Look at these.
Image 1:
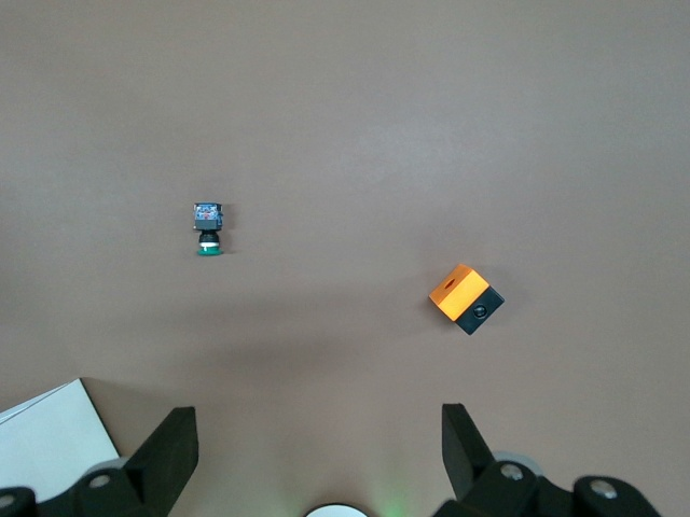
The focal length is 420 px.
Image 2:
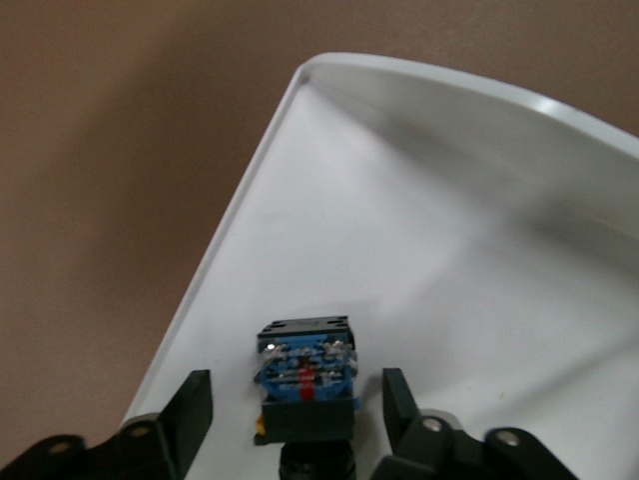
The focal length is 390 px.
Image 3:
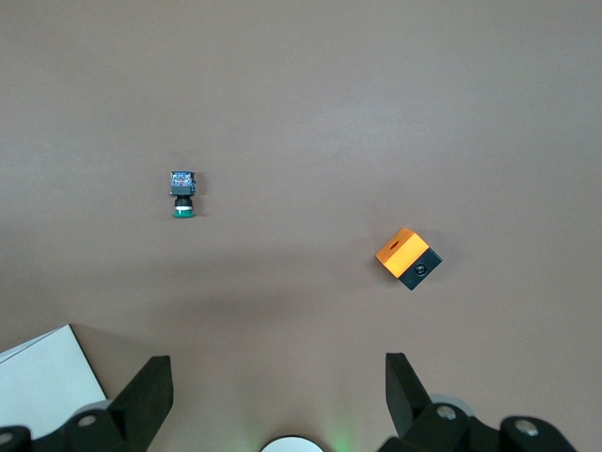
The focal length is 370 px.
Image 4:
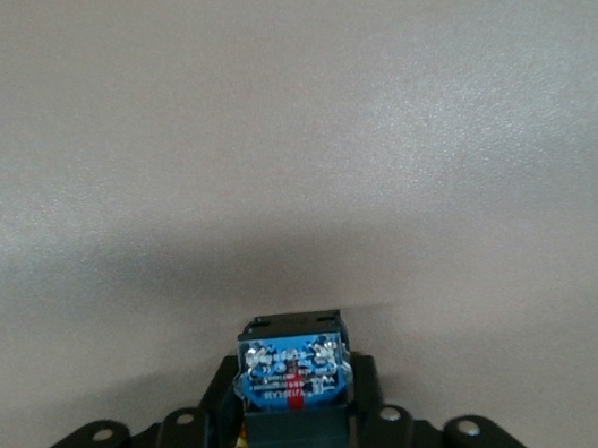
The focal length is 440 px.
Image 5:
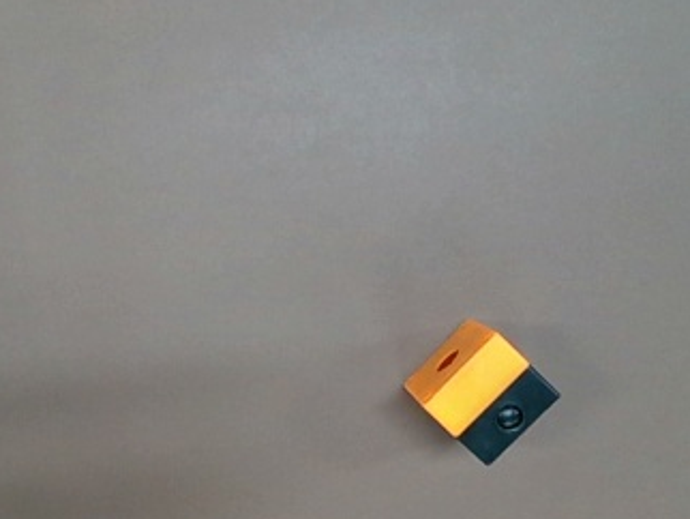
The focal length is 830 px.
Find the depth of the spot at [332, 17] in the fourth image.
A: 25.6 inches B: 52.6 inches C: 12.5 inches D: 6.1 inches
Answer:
D
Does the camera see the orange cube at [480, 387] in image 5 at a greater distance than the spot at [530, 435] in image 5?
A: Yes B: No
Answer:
B
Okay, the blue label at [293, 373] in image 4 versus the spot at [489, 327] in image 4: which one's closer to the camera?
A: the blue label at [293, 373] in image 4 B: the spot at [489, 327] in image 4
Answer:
A
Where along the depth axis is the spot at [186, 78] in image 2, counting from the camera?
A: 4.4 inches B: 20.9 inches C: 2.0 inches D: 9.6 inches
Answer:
D
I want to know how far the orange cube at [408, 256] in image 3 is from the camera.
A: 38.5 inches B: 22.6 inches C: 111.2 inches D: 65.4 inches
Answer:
B
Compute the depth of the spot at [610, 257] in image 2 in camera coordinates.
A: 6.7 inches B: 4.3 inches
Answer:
A
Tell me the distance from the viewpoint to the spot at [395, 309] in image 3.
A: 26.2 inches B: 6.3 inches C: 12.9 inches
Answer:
A
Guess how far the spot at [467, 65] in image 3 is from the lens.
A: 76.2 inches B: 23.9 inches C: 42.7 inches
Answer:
B
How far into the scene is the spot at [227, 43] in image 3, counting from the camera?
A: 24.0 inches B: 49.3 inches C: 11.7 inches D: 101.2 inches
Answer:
A
